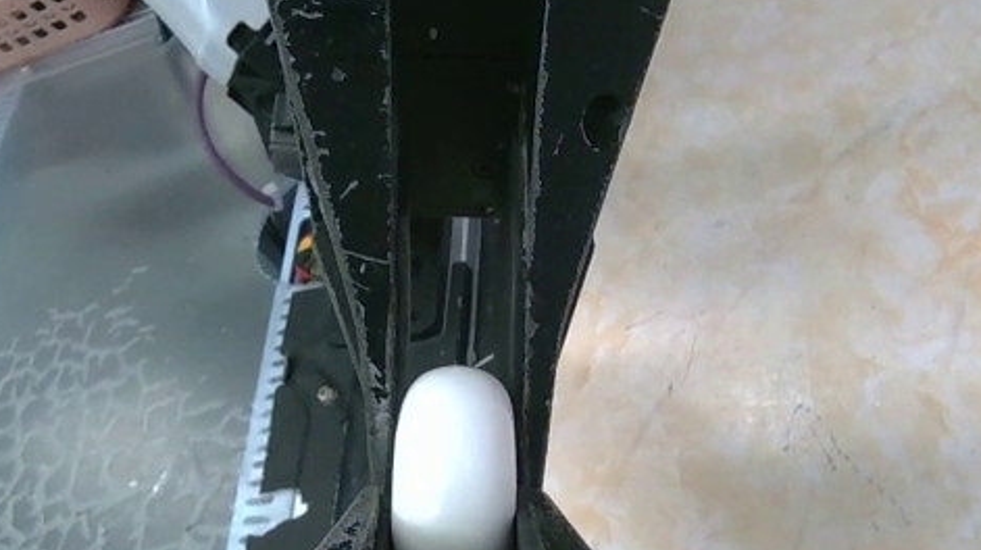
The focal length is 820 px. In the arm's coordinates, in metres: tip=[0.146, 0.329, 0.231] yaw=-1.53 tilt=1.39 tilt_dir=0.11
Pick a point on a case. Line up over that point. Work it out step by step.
Case: at (453, 496)
Where the gripper would land: (464, 507)
Error right in the picture: about 0.006 m
Error up in the picture: about -0.006 m
Picture right, in the arm's axes = (cos(yaw), sin(yaw)) = (cos(-1.53), sin(-1.53)) = (0.041, -0.999)
Picture up, in the arm's axes = (-sin(yaw), cos(yaw)) = (0.999, 0.041)
Move = error right * picture right + error up * picture up = 0.006 * (0.041, -0.999) + (-0.006) * (0.999, 0.041) = (-0.006, -0.006) m
New position = tip + move = (0.146, 0.329) + (-0.006, -0.006) = (0.140, 0.323) m
Distance to move = sqrt((-0.006)^2 + (-0.006)^2) = 0.008 m
Lined up to begin with (within 0.02 m)? 0.008 < 0.02, so yes
